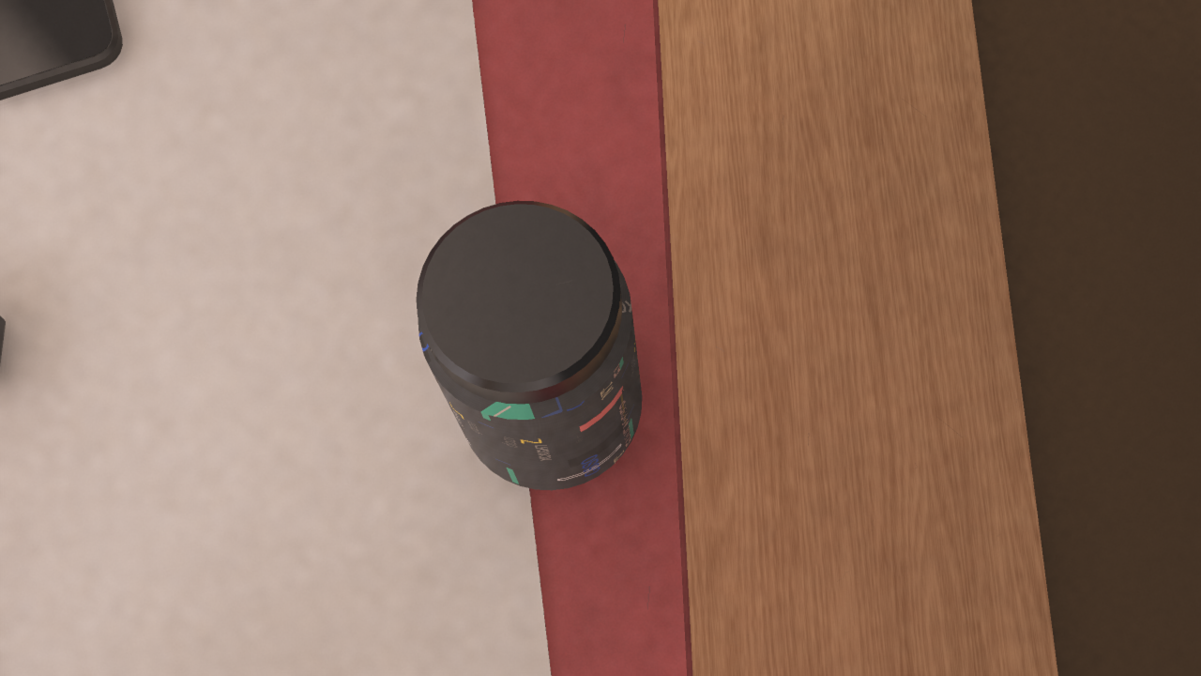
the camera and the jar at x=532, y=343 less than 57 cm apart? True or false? True.
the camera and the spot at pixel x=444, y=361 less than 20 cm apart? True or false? False.
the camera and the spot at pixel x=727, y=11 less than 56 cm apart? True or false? False.
